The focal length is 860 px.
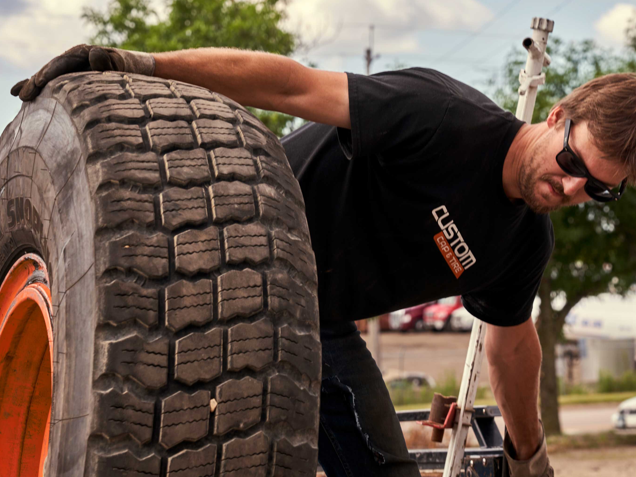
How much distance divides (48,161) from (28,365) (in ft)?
1.95

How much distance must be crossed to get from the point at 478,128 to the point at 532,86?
1035 mm

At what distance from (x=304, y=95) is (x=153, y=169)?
0.79 meters

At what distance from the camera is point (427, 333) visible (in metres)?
43.6

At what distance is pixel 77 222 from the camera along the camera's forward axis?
1.54 metres

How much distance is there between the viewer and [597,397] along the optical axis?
83.4 feet

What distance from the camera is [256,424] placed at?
1.44 metres

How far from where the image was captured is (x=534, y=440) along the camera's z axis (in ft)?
9.74

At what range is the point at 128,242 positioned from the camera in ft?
4.74

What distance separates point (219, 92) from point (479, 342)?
1.53 meters

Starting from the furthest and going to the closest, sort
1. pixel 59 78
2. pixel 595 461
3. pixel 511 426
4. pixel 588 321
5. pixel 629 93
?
1. pixel 588 321
2. pixel 595 461
3. pixel 511 426
4. pixel 629 93
5. pixel 59 78

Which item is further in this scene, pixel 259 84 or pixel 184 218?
pixel 259 84

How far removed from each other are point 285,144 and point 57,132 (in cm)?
111

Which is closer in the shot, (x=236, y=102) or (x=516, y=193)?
(x=236, y=102)

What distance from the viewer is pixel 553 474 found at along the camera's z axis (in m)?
2.85

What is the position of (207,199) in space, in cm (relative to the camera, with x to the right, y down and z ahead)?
(-19, -7, 152)

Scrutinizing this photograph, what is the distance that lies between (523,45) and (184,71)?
1.81 meters

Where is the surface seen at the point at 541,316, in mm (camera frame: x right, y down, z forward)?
(4216, 1476, 16104)

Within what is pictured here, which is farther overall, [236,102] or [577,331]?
[577,331]

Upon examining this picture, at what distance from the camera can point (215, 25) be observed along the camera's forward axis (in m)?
17.0

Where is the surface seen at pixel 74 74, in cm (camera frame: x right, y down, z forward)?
(-51, -34, 182)

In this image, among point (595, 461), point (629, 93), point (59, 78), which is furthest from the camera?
point (595, 461)

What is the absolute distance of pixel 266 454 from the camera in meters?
1.45
